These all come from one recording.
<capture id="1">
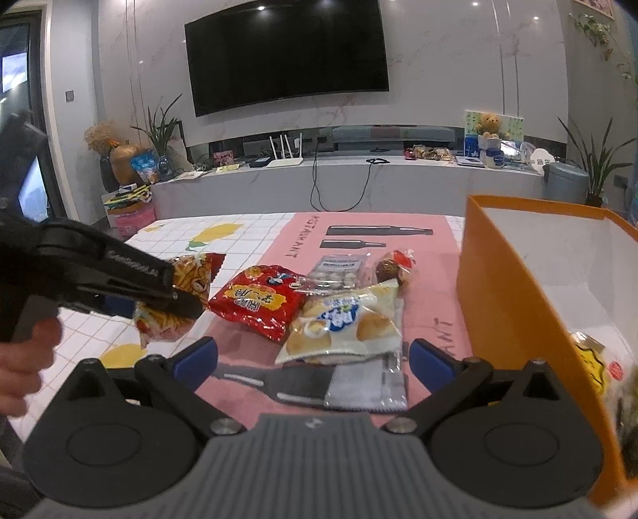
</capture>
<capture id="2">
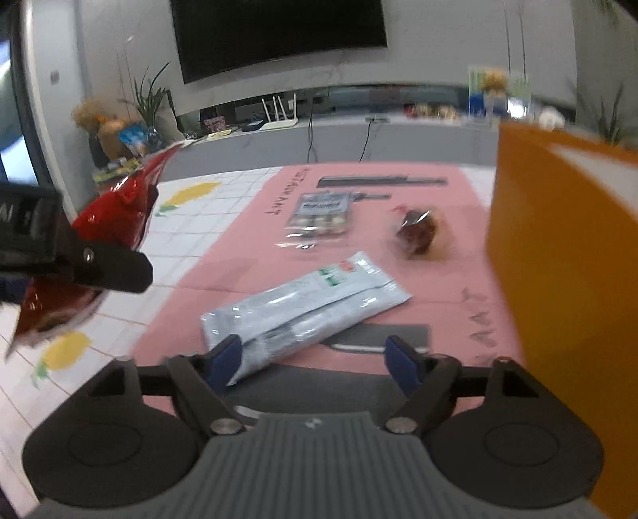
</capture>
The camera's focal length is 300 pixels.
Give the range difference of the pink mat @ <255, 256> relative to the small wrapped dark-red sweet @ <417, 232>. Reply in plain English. The camera's distance to the pink mat @ <255, 256> is greater than its distance to the small wrapped dark-red sweet @ <417, 232> by 2.0 inches.
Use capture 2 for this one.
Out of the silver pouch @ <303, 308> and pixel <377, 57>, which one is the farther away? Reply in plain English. Seen from the camera, of the silver pouch @ <303, 308> and pixel <377, 57> the further one is pixel <377, 57>.
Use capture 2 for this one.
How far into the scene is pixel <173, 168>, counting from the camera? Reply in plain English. Pixel <173, 168> has a depth from the camera of 62.8 inches.
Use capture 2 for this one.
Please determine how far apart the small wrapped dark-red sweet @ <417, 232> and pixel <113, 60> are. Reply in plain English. Taking depth into account, the small wrapped dark-red sweet @ <417, 232> and pixel <113, 60> are 96.8 inches apart.
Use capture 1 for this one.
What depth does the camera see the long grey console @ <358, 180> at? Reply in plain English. The camera depth at the long grey console @ <358, 180> is 57.2 inches.
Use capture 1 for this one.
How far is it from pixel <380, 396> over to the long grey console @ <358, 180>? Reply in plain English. Going straight from pixel <380, 396> to the long grey console @ <358, 180> covers 54.0 inches.
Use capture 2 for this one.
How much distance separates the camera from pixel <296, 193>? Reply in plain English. The distance from the camera to pixel <296, 193> is 14.3 inches.
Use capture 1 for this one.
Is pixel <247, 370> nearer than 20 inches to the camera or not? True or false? true
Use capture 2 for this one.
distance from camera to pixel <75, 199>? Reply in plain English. In camera coordinates, pixel <75, 199> has a depth of 72.6 inches.
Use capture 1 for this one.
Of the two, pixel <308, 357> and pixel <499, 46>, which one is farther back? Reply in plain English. Comparing pixel <308, 357> with pixel <499, 46>, the object at greater depth is pixel <499, 46>.
